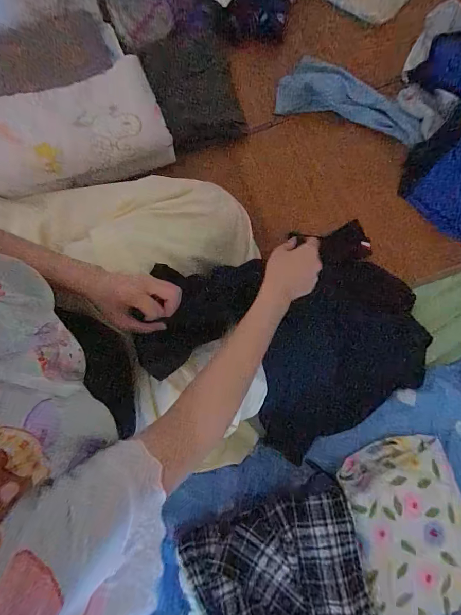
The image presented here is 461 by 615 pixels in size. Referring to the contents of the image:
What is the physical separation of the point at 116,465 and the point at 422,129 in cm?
85.3

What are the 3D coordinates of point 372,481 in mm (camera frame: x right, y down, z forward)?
(218, 267, 565)

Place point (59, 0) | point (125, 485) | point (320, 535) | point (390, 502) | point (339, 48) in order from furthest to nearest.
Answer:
point (339, 48) → point (59, 0) → point (390, 502) → point (320, 535) → point (125, 485)

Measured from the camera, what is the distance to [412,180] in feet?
2.446

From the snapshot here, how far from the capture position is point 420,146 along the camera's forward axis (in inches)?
29.75

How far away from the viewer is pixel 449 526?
1.929ft

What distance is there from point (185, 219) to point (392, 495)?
1.740 ft

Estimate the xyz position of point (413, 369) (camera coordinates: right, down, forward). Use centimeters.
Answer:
(33.7, 11.3, 67.1)

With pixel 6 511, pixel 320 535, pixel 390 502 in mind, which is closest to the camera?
pixel 6 511

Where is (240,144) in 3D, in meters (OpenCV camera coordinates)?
(0.020, -0.366, 0.756)

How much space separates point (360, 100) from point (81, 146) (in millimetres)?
597

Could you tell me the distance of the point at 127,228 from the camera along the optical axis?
52.2 cm

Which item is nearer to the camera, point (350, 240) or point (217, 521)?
point (217, 521)

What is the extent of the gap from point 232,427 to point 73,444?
0.294 m

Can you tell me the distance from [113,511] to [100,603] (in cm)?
6.6

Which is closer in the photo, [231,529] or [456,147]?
[231,529]

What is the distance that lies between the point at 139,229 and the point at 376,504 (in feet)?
1.806

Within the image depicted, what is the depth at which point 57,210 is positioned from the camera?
0.582 m

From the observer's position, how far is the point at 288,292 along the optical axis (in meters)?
0.463

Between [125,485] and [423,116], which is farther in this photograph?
[423,116]

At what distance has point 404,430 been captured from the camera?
2.077 feet

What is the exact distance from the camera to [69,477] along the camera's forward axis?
264 mm

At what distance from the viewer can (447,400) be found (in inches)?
25.65
